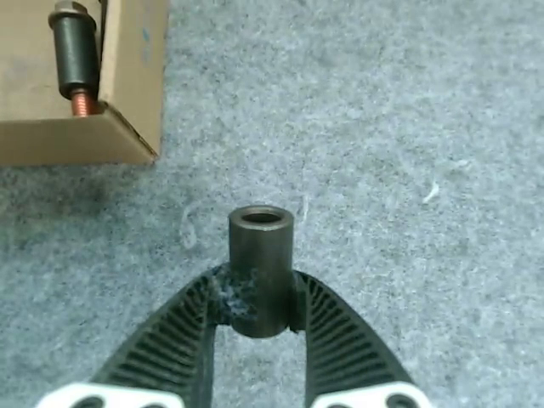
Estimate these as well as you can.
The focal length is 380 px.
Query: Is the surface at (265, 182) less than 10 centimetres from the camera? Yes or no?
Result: no
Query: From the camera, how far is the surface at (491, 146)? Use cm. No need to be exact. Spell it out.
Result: eighteen centimetres
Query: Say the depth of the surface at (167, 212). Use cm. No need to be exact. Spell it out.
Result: eighteen centimetres
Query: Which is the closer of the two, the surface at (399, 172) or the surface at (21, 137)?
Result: the surface at (21, 137)
